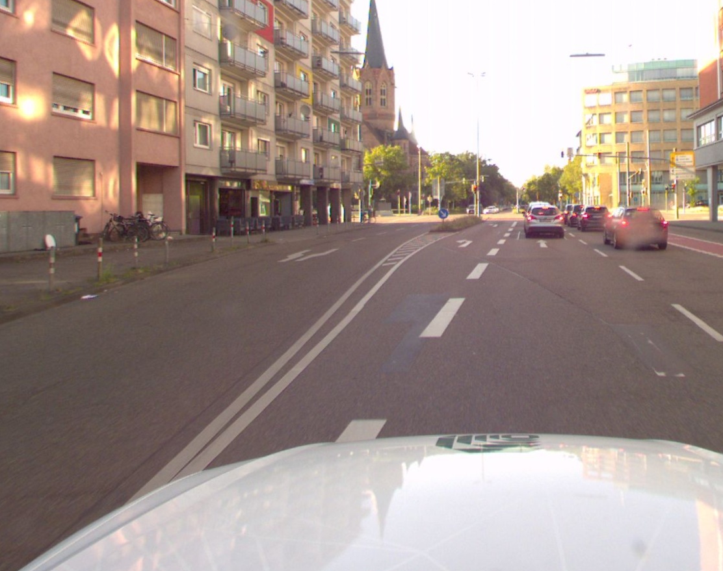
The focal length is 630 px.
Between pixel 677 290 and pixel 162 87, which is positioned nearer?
pixel 677 290

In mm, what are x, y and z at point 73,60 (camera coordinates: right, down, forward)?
(-10156, -8143, 24266)

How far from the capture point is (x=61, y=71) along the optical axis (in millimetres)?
23716

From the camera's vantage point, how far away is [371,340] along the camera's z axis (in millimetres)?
7403

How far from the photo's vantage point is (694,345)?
610 cm

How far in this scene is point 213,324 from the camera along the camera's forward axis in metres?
9.32

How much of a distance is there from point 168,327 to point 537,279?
6477mm

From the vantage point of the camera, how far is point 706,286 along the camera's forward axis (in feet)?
34.2

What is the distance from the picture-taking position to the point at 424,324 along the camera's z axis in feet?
25.9

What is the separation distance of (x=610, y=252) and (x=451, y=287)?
30.9 ft

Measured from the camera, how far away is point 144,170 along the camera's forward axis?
3115cm

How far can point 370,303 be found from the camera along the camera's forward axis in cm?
1002

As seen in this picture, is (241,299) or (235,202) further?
(235,202)

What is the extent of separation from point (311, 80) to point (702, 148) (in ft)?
97.9

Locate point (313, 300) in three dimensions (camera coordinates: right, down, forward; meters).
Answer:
(-0.68, 0.20, 10.70)

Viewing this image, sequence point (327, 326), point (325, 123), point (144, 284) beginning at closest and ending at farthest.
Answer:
1. point (327, 326)
2. point (144, 284)
3. point (325, 123)

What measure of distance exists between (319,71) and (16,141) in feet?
97.2

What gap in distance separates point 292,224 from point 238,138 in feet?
22.4

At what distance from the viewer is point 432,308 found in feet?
29.8

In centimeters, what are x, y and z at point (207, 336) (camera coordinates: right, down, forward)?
(-179, 57, 841)

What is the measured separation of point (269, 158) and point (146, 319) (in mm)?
31889

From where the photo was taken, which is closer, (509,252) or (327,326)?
(327,326)

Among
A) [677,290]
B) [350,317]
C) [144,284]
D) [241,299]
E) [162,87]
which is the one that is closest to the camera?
[350,317]
